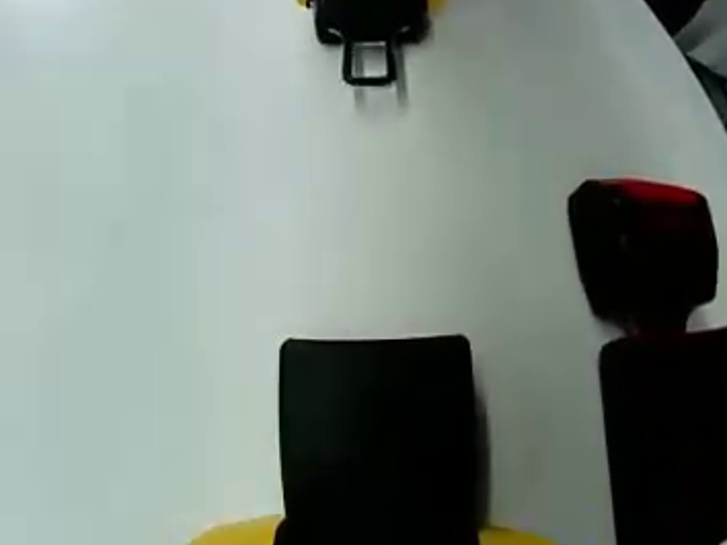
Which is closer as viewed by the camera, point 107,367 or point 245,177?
point 107,367

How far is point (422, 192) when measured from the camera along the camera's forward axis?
0.155 meters

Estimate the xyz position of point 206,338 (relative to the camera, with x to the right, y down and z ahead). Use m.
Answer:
(-0.053, 0.022, 0.139)

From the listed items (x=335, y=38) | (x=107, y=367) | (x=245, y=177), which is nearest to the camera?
(x=107, y=367)

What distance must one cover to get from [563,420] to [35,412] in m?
0.198

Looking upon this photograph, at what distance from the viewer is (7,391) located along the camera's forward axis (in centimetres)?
13.4

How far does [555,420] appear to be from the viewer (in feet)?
0.414

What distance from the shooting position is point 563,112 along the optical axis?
0.549ft

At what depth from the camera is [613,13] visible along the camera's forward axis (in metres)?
0.197

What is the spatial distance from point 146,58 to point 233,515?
8.52 inches

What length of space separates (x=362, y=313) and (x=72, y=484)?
128mm

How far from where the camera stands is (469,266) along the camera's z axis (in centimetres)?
14.5

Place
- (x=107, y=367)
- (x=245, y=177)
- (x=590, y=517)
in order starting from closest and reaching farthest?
(x=590, y=517), (x=107, y=367), (x=245, y=177)

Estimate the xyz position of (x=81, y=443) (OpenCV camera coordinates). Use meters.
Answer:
(-0.106, 0.060, 0.127)

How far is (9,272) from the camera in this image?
0.152 metres

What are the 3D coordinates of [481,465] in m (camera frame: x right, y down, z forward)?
(0.037, 0.060, 0.123)

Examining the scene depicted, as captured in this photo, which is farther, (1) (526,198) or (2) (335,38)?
(2) (335,38)

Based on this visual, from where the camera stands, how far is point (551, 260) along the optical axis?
145 millimetres

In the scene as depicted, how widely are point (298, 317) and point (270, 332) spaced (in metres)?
0.011

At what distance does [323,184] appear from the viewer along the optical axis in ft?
0.515

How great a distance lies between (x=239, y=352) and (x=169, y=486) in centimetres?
5.3

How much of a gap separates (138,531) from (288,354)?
0.300ft

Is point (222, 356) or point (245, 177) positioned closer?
point (222, 356)
